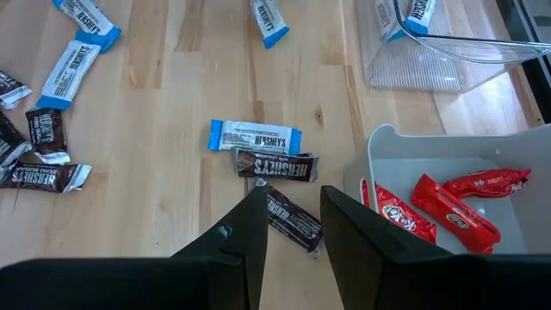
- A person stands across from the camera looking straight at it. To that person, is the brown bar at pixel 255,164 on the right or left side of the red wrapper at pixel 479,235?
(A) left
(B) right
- (B)
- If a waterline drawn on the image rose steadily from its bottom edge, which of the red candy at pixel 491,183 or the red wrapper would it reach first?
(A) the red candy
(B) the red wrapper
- (B)
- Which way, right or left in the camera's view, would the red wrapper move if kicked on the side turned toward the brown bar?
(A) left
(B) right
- (B)
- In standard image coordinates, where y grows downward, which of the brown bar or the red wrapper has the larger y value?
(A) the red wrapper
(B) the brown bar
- (A)
